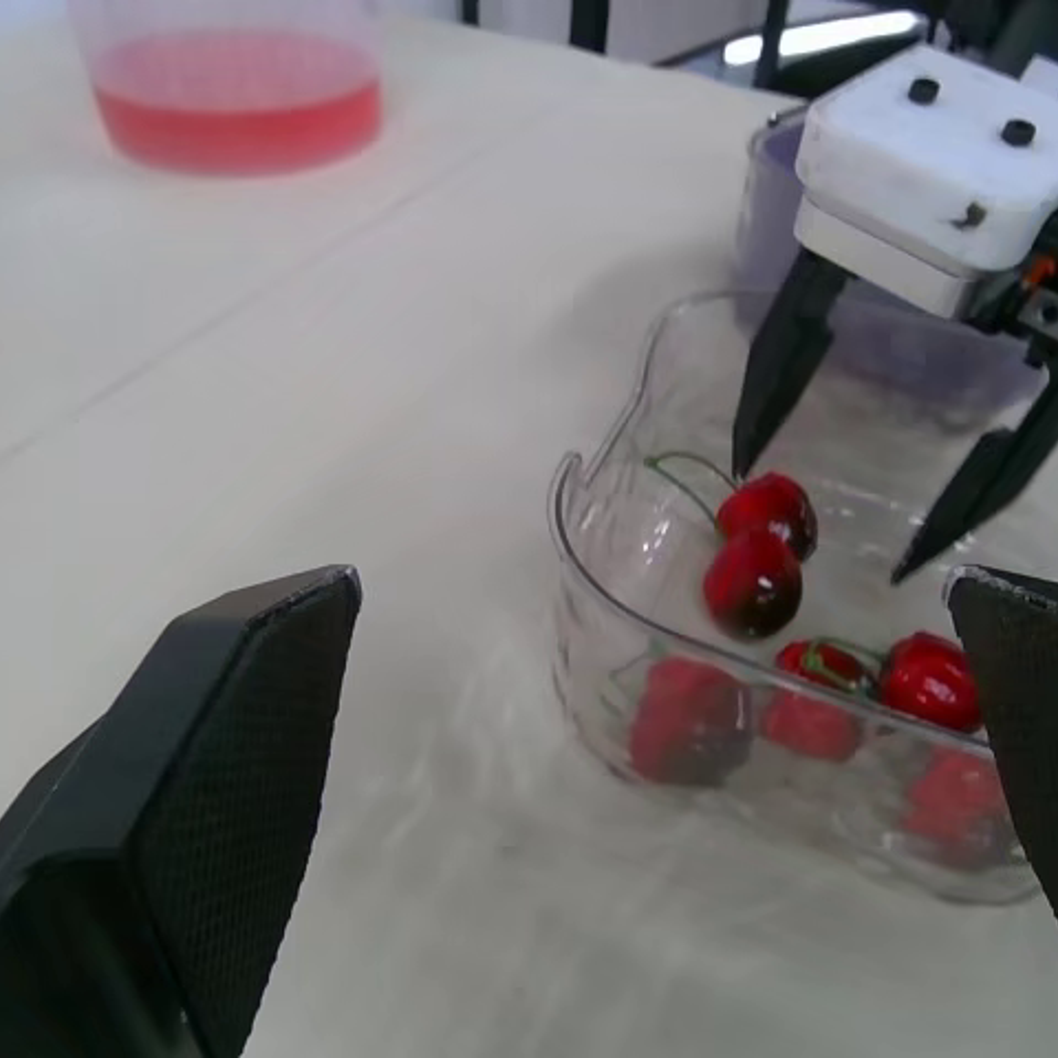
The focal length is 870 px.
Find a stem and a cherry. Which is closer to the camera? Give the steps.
Stem: pixel (649, 461), depth ≈ 31.3 cm
Cherry: pixel (752, 585), depth ≈ 25.2 cm
Depths: 25.2 < 31.3
Closer to the camera: cherry
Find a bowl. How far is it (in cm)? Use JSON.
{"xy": [613, 677], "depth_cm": 22.8}
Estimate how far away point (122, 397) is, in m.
0.326
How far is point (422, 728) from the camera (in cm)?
23.2
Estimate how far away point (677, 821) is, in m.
0.217
